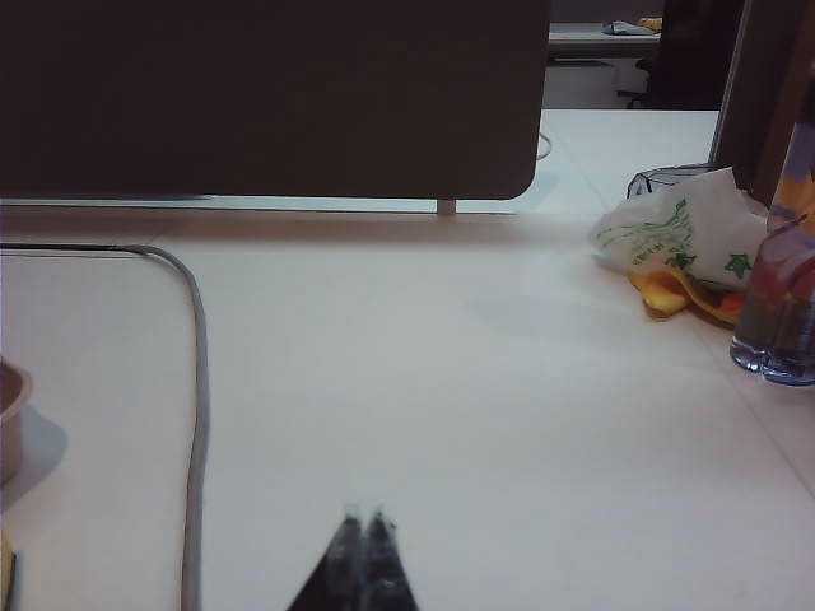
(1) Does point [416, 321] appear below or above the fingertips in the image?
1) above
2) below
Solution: 1) above
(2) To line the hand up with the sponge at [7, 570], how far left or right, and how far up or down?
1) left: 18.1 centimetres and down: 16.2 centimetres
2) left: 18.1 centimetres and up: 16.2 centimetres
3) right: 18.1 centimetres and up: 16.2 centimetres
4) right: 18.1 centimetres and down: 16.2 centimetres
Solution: 1) left: 18.1 centimetres and down: 16.2 centimetres
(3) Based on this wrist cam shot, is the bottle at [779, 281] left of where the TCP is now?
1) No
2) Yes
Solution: 1) No
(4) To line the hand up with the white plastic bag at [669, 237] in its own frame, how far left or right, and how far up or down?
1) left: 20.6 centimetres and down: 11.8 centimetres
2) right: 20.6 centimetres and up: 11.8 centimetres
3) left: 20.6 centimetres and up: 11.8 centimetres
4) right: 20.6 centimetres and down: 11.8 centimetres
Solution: 4) right: 20.6 centimetres and down: 11.8 centimetres
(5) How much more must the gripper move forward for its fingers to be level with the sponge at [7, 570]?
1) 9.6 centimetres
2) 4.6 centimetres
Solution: 1) 9.6 centimetres
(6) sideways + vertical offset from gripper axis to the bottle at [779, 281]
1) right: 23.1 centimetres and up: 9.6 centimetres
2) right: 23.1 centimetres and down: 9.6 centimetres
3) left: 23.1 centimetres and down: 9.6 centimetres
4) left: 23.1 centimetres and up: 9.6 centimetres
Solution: 2) right: 23.1 centimetres and down: 9.6 centimetres
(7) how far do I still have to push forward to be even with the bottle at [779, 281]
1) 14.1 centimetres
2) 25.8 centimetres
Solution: 2) 25.8 centimetres
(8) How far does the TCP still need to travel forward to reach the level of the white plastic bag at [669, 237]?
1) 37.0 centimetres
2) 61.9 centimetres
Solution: 1) 37.0 centimetres
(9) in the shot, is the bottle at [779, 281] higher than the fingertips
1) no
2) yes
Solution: 2) yes
